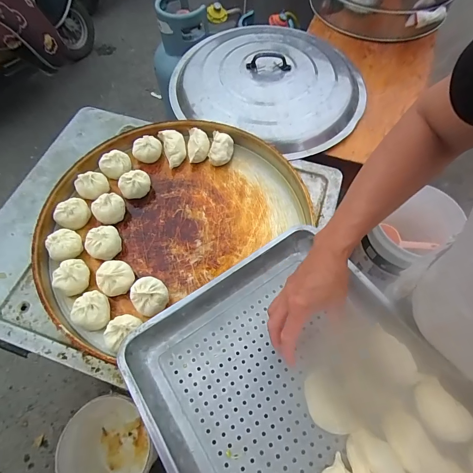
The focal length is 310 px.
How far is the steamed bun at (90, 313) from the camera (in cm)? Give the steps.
Edges: (90, 290), (90, 331)
Actual size ≈ 7.4 cm
Apparent size = 331 − 290 = 41 px
Depth = focal length × actual size ÷ apparent size = 310 × 7.4 ÷ 41 = 56.0 cm
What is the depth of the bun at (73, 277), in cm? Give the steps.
Edges: (51, 277), (89, 277)
Actual size ≈ 7.2 cm
Apparent size = 89 − 51 = 38 px
Depth = focal length × actual size ÷ apparent size = 310 × 7.2 ÷ 38 = 58.7 cm
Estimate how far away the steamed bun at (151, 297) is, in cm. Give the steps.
Edges: (149, 276), (149, 317)
Actual size ≈ 7.7 cm
Apparent size = 317 − 276 = 41 px
Depth = focal length × actual size ÷ apparent size = 310 × 7.7 ÷ 41 = 58.2 cm
